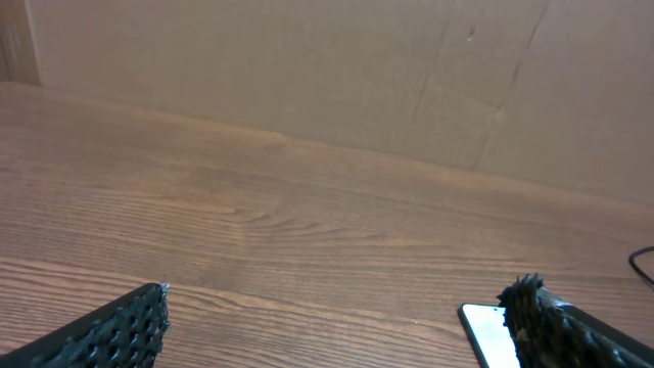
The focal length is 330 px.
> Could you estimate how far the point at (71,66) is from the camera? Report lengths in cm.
Its depth is about 55.9cm.
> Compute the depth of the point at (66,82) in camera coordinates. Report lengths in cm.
57.1cm or so.
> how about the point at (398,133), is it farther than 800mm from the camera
No
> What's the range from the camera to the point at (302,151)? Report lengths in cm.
56.4cm.
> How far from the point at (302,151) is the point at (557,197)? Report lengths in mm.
That's roughly 471mm.
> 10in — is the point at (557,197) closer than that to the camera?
No
